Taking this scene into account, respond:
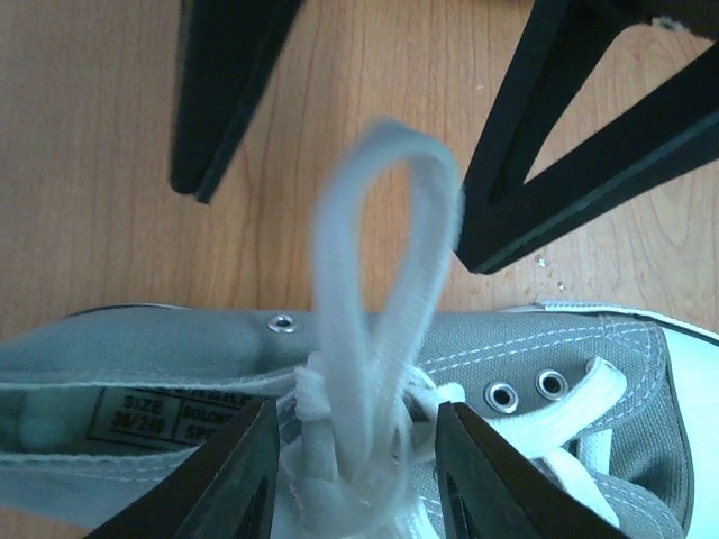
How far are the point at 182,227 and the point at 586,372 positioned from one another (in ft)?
0.482

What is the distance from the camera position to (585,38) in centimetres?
9.4

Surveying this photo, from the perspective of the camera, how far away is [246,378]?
10.7cm

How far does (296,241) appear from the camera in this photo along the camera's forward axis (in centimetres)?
17.2

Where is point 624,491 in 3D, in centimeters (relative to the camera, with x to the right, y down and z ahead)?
(7.2, 5.9, 11.6)

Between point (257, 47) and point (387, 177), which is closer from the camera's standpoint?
point (257, 47)

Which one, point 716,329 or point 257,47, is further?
point 716,329

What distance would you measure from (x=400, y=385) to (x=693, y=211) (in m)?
0.182

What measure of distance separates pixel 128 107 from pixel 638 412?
0.688 feet

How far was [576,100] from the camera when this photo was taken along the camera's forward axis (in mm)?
198

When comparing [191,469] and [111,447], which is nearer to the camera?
[191,469]

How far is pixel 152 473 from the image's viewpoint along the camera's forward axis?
0.316 feet

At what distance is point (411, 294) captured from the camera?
0.083 m

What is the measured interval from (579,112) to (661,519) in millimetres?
161

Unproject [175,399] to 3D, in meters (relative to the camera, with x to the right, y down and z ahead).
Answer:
(-0.042, 0.030, 0.103)

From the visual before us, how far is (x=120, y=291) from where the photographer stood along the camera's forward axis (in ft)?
0.530

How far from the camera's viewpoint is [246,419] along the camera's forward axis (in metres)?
0.082
